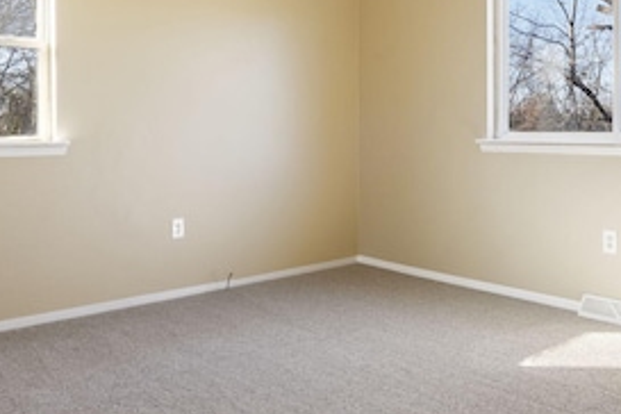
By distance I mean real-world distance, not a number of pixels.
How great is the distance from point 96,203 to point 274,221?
1.23 m

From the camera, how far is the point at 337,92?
516 centimetres

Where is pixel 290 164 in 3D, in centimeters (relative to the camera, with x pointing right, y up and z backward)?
(-13, 30, -496)

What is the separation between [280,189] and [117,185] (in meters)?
1.16

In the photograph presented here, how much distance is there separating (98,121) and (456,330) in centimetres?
226

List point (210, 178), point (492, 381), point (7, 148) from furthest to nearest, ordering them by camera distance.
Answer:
point (210, 178)
point (7, 148)
point (492, 381)

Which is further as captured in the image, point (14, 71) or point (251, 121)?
point (251, 121)

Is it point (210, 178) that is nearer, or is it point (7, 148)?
point (7, 148)

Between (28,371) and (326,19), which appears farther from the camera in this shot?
(326,19)

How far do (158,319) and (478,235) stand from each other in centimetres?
198

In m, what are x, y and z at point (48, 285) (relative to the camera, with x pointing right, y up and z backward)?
(-1.37, -0.40, -4.03)

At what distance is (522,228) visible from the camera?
13.9 feet

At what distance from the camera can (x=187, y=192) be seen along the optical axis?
4.49 metres

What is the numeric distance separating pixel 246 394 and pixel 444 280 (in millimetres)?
2146

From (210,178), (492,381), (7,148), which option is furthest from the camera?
(210,178)

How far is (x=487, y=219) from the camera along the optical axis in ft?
14.5

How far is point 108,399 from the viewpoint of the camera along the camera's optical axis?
2937 mm

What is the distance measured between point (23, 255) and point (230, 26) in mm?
1823

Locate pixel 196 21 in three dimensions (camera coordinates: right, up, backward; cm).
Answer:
(-69, 116, -441)

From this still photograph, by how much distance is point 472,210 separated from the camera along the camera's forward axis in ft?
14.8

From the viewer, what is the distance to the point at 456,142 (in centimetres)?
456

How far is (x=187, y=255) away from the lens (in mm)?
4534

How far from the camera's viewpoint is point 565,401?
2.73m
